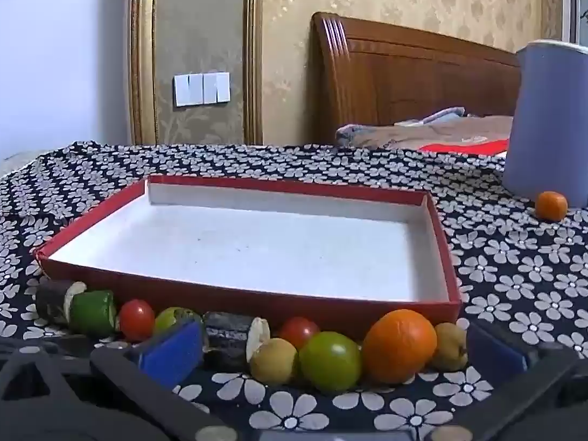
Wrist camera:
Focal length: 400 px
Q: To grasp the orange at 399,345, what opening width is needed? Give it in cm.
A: 4.4
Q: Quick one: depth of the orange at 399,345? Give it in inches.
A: 7.8
